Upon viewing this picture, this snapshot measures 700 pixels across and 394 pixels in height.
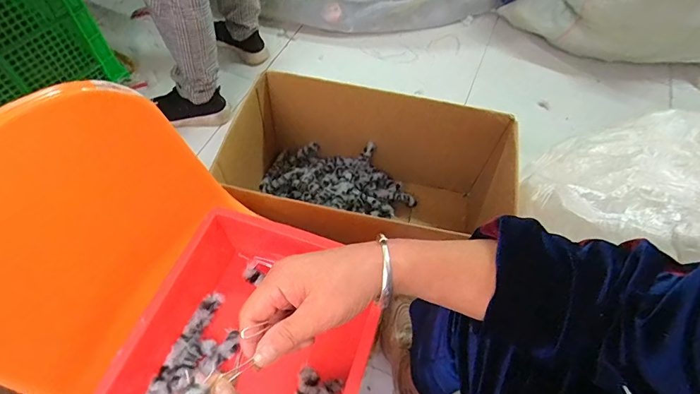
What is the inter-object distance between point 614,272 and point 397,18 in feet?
3.646

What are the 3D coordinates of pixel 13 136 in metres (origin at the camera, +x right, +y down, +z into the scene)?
(-0.292, -0.052, 0.349)

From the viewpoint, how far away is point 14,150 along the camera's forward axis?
0.351 meters

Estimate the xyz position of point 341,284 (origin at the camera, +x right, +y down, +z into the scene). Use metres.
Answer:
(-0.007, 0.069, 0.313)

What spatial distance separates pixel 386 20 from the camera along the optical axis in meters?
1.255

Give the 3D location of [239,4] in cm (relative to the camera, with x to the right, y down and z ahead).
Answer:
(-28.0, -48.8, 102.1)

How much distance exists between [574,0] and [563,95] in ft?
0.835

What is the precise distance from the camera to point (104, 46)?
1.019 meters

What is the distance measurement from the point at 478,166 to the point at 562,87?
0.512m

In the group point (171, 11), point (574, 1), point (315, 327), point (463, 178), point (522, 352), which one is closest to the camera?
point (315, 327)

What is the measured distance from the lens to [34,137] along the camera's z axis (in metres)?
0.360

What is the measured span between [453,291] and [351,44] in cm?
106.8

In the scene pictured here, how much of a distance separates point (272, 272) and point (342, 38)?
3.629ft

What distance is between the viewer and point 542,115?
1.177 m

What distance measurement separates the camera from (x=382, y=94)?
0.818 metres

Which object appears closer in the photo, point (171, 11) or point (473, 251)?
point (473, 251)

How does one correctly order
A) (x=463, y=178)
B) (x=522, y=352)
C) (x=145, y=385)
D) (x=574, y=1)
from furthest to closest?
(x=574, y=1), (x=463, y=178), (x=145, y=385), (x=522, y=352)

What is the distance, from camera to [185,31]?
83.2 centimetres

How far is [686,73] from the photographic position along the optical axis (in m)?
1.290

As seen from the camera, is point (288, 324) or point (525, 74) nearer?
point (288, 324)

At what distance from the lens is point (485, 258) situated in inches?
13.67

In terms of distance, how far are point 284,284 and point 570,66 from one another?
4.417 feet

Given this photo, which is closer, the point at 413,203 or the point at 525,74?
the point at 413,203
